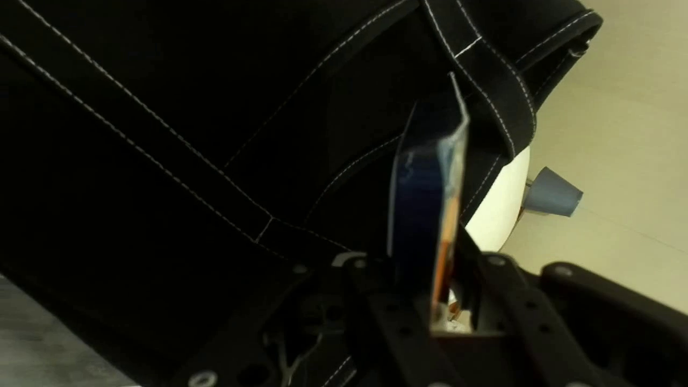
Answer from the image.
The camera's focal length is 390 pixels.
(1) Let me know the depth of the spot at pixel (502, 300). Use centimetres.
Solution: 9.9 centimetres
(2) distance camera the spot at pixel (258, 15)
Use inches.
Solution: 9.1 inches
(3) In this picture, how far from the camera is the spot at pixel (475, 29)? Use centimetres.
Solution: 28.9 centimetres
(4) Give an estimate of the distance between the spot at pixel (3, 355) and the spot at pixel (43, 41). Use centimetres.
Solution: 16.8 centimetres
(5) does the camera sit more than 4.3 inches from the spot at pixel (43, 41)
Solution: yes
